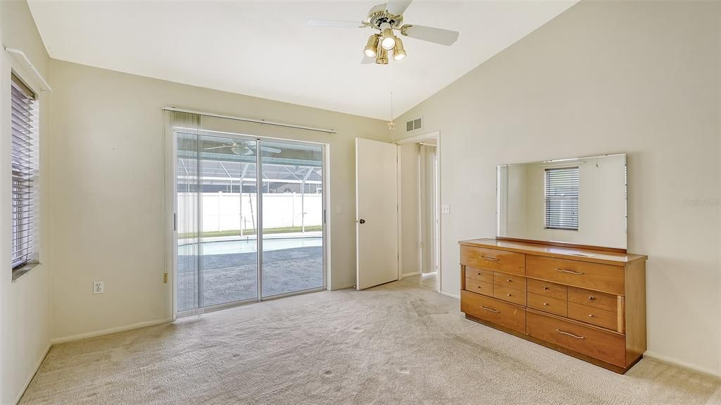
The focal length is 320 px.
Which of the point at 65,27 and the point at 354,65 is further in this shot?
the point at 354,65

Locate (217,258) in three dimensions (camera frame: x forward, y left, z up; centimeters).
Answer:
(371, 165, -64)

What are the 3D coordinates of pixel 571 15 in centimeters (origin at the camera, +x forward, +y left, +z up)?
(289, -189, 167)

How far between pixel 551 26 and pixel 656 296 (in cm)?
249

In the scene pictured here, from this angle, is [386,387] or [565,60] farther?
[565,60]

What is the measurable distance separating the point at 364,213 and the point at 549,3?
2964mm

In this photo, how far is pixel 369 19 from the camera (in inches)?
85.4

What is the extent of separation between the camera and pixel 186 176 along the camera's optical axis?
333 cm

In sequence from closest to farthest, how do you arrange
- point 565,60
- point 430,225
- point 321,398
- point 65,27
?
1. point 321,398
2. point 65,27
3. point 565,60
4. point 430,225

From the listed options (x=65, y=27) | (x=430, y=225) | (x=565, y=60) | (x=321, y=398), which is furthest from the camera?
(x=430, y=225)

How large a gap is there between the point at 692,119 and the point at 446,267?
263 centimetres

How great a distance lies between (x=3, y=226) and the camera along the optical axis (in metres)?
1.86

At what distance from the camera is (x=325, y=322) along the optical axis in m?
3.24

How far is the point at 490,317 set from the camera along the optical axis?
3.08 m

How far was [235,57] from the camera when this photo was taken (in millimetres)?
3062

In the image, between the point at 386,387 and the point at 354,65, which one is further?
the point at 354,65

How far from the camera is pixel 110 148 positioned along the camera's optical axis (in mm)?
3006

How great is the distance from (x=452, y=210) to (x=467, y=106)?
127 centimetres

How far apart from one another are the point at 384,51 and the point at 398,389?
91.1 inches

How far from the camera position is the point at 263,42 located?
2.91 m

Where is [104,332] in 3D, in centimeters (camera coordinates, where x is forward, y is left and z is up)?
(298, 237, -120)

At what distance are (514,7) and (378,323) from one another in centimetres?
313

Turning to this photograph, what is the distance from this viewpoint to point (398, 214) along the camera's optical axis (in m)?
4.87
